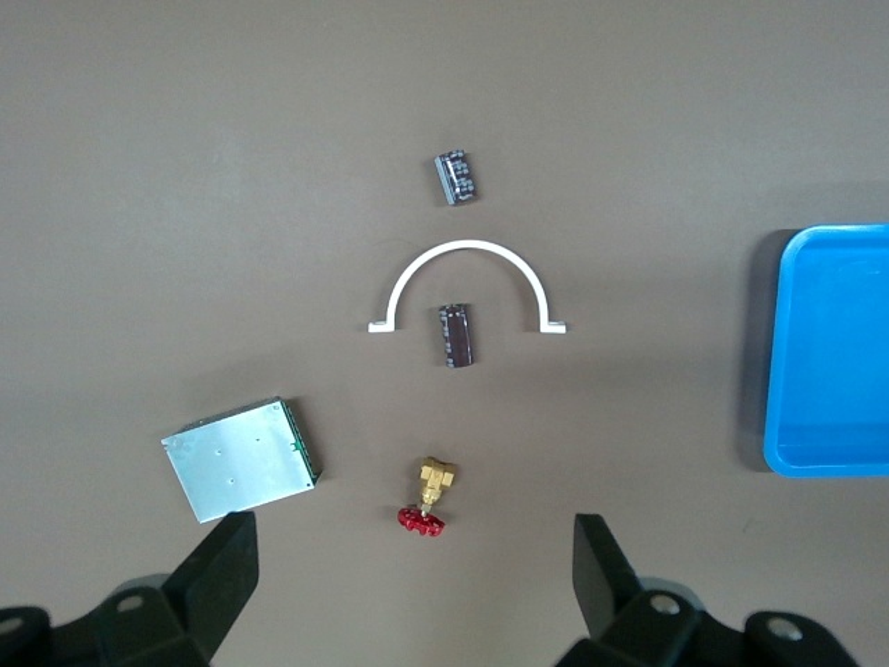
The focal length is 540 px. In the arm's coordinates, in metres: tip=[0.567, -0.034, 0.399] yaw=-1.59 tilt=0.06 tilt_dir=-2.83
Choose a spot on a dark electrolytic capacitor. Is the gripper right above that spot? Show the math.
Dark electrolytic capacitor: pixel (454, 323)
Where the gripper would land: (432, 344)
Gap right in the image ≈ 0.024 m
Gap up in the image ≈ 0.024 m
Image right, in the arm's axes = (cos(yaw), sin(yaw)) = (cos(-1.59), sin(-1.59)) = (-0.019, -1.000)
Image up, in the arm's axes = (-sin(yaw), cos(yaw)) = (1.000, -0.019)
Move = gap right × image right + gap up × image up = 0.024 × (-0.019, -1.000) + 0.024 × (1.000, -0.019) = (0.024, -0.024) m
Target = tip + move = (0.567, -0.034) + (0.024, -0.024) = (0.591, -0.058) m
Length of the move = √(0.024² + (-0.024)²) = 0.034 m
Lined up (within 0.02 m)? 0.034 ≥ 0.02, so no
